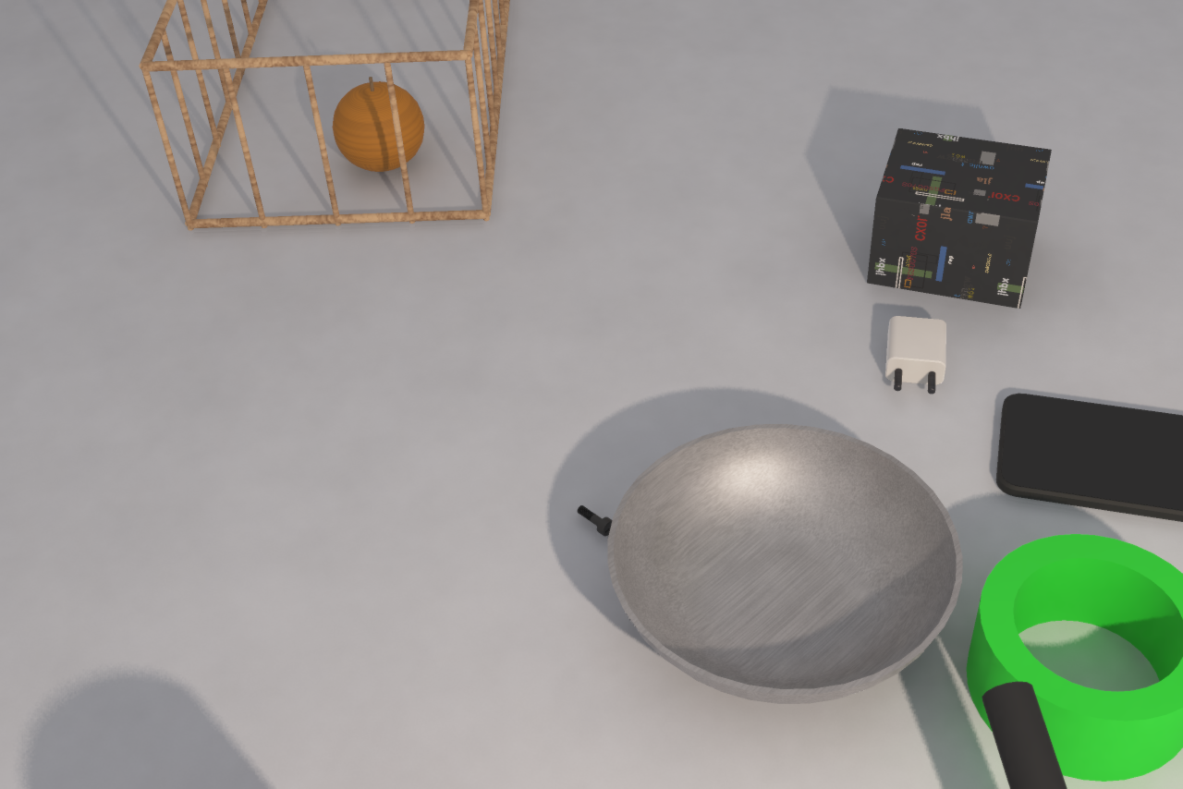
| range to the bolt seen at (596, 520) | 79.0 cm. |
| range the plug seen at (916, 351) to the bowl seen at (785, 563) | 16.8 cm. |
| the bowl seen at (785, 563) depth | 76.7 cm. |
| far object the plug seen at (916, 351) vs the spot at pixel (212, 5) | The spot at pixel (212, 5). |
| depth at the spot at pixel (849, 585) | 75.4 cm. |
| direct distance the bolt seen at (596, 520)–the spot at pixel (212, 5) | 66.6 cm. |
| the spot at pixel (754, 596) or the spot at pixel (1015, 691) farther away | The spot at pixel (754, 596). |
